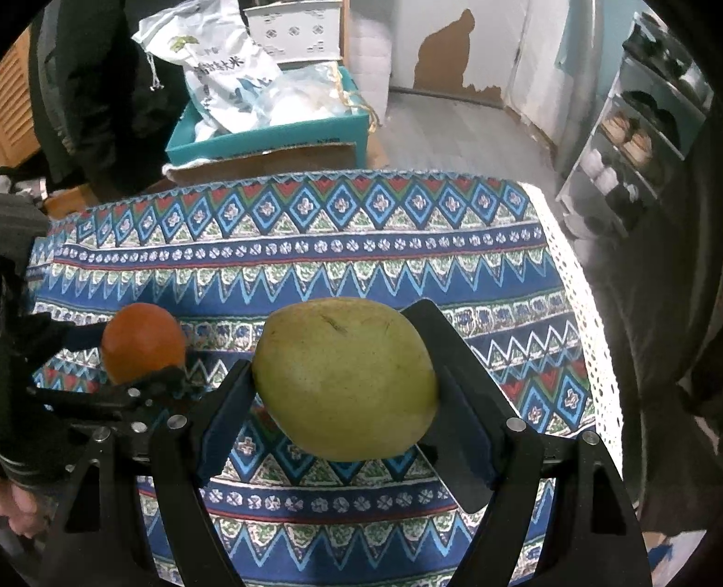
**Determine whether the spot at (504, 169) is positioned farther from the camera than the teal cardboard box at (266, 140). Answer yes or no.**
Yes

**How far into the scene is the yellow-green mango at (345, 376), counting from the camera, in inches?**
3.6 inches, roughly.

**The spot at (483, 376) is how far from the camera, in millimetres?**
Around 190 millimetres.

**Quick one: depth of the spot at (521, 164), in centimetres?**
It's roughly 100.8 centimetres from the lens.

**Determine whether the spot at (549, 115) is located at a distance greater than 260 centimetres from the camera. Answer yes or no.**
No

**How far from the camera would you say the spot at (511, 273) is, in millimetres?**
234 millimetres.

